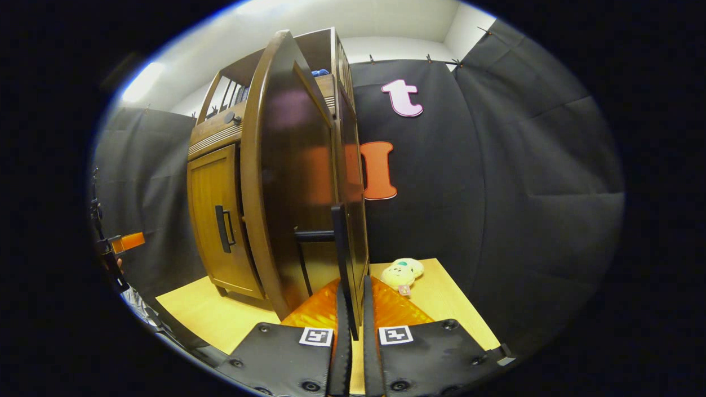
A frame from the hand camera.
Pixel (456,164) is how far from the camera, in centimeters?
Roughly 77.5 cm.
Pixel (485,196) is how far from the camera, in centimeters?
Roughly 73.4 cm.
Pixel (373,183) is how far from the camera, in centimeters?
Roughly 86.2 cm.
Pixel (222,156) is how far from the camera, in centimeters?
Roughly 40.7 cm.
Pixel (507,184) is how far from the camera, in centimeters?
Roughly 59.9 cm.
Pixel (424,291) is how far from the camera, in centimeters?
Roughly 53.5 cm.
